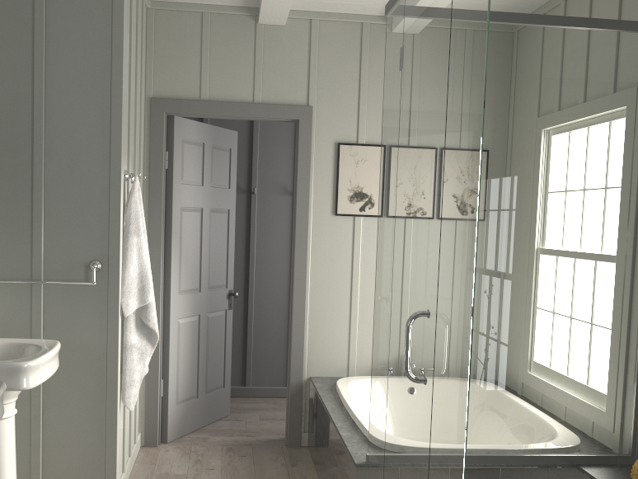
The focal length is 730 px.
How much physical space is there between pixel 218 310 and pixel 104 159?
1.91 metres

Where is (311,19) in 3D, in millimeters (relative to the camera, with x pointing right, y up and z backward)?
(-49, 1376, -4640)

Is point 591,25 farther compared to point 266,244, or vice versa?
point 266,244

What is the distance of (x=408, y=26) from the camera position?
2630 millimetres

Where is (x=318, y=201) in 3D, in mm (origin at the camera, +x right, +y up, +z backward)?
(-3, 241, -4682)

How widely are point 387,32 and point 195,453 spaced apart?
9.31 feet

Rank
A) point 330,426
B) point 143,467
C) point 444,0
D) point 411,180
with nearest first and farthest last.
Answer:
point 444,0, point 411,180, point 330,426, point 143,467

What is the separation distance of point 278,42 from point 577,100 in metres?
3.04

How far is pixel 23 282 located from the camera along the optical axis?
135 inches

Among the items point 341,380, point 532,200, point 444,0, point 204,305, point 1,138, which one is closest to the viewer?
point 532,200

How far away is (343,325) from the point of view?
4.72m

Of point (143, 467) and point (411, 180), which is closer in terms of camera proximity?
point (411, 180)

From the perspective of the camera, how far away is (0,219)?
346 cm

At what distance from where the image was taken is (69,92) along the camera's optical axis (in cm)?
348

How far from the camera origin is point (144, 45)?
4.44 m

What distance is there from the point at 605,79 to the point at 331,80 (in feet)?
9.64

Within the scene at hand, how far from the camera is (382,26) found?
4.70 m

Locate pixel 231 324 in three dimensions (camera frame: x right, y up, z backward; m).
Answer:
(-0.65, -0.63, -5.35)

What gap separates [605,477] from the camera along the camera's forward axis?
190 cm

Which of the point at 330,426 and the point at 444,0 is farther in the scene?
the point at 330,426

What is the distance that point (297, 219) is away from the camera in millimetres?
4644

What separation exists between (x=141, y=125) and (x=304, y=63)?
1.11 m

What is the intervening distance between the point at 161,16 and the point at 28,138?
56.7 inches
